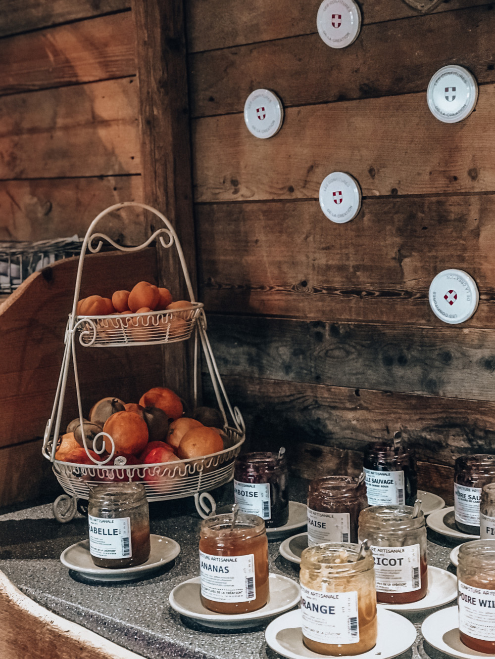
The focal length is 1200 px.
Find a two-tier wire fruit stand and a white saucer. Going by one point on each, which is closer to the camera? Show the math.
Two-tier wire fruit stand: pixel (137, 336), depth ≈ 174.3 cm
White saucer: pixel (254, 619), depth ≈ 140.4 cm
Depths: 140.4 < 174.3
Answer: white saucer
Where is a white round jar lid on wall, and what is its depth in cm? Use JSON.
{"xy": [452, 93], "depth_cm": 171.7}
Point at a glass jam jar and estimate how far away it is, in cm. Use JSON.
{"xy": [338, 599], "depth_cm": 130.1}
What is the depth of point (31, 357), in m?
1.86
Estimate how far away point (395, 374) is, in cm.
185.2
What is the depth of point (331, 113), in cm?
186.8
